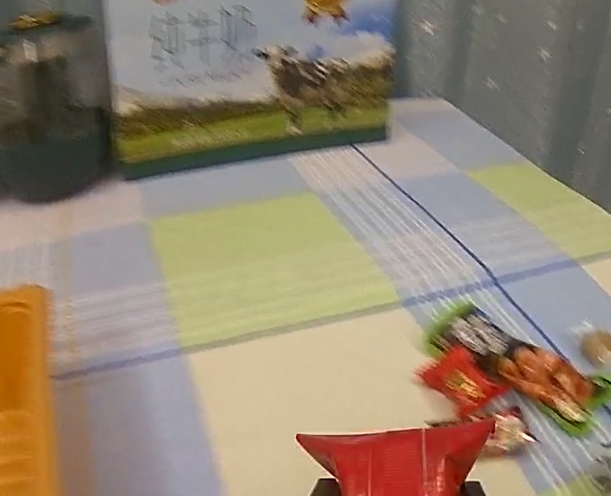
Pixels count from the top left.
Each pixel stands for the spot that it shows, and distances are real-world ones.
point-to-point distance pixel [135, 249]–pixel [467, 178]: 313 mm
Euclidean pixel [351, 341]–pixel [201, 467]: 130 mm
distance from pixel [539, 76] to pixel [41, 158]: 715 mm
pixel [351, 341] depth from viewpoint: 400 mm
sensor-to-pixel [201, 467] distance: 317 mm
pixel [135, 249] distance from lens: 503 mm
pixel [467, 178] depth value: 603 mm
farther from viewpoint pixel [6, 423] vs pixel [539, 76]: pixel [539, 76]
